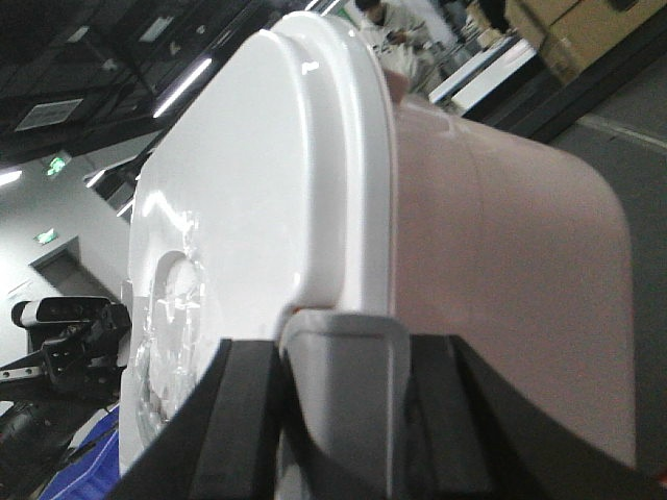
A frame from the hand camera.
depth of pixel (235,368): 0.096 meters.
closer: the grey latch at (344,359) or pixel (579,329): The grey latch at (344,359).
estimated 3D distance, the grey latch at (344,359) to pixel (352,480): 0.021 meters.
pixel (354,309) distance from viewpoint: 0.101 meters.
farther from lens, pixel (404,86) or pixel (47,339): Pixel (47,339).
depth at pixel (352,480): 0.093 meters.
